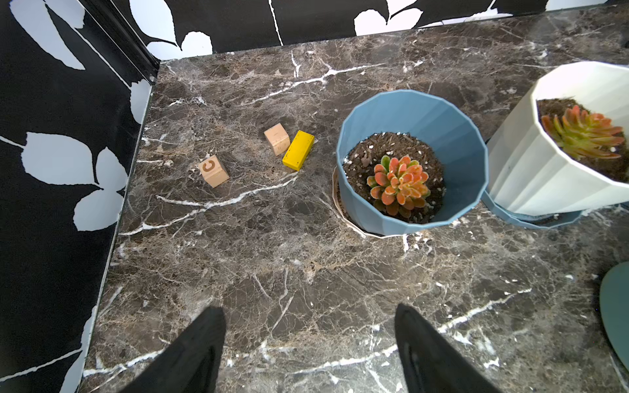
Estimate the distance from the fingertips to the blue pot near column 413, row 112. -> About 23.3 cm.
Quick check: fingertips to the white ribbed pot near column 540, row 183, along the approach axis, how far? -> Approximately 14.2 cm.
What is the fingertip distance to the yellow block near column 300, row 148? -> Looks like 27.6 cm.
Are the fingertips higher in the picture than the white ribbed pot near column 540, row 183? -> No.
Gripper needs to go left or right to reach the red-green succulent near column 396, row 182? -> Right, judging by the image.
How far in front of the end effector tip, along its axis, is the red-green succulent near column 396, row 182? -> Still 14.4 cm.
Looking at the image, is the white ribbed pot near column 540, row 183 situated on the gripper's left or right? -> Right.
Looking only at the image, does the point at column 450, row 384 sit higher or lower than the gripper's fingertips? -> In the image, the point at column 450, row 384 appears lower than the gripper's fingertips.
